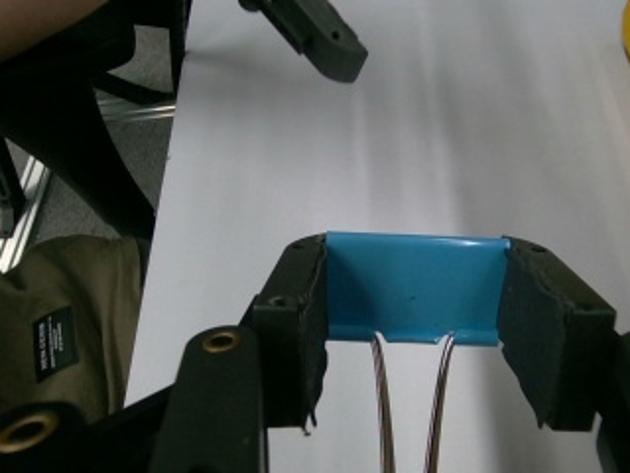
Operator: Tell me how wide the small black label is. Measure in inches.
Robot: 1.1 in
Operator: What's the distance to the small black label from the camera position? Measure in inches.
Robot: 11.8 in
